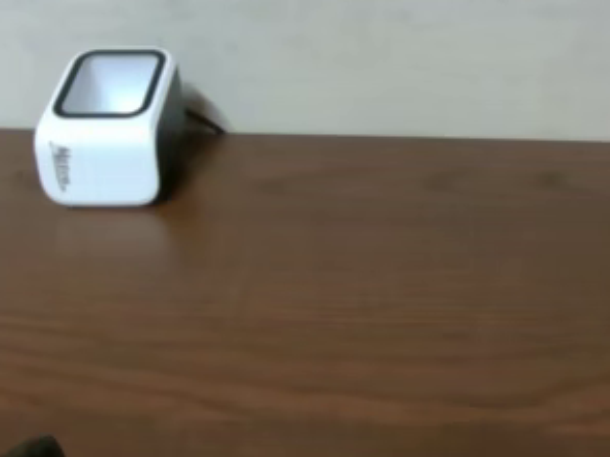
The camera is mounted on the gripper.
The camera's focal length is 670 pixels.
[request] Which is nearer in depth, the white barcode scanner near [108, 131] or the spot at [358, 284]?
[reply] the spot at [358, 284]
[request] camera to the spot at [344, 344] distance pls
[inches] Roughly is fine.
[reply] 14 inches
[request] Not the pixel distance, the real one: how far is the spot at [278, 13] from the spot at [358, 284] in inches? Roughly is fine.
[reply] 11 inches
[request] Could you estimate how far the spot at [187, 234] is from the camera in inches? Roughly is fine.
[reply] 19 inches
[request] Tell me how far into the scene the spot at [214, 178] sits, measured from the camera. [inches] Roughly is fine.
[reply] 22 inches
